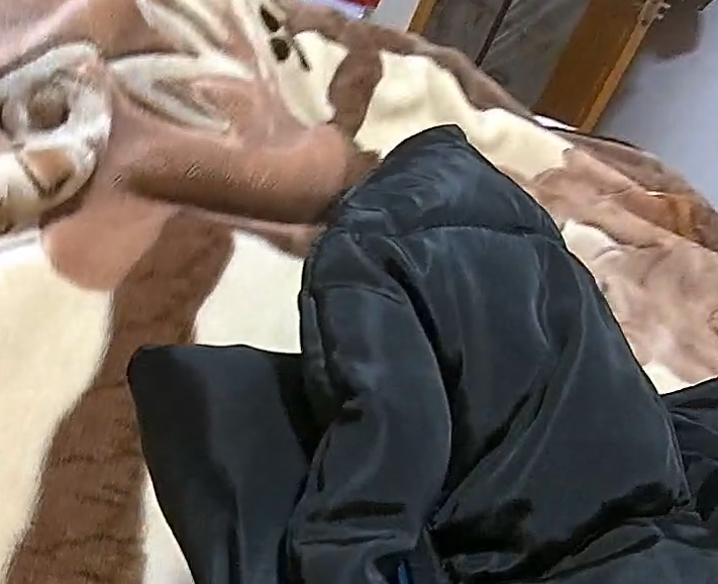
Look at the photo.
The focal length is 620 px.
### From the camera's point of view, is the point at <239, 280> more than 80 centimetres away? Write 1 for yes and 0 for no.
0

### the depth at the point at <629, 90>? Roughly is fine.
It's roughly 265 centimetres from the lens.

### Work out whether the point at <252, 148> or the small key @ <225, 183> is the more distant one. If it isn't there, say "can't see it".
can't see it

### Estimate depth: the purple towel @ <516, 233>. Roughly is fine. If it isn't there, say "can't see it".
can't see it

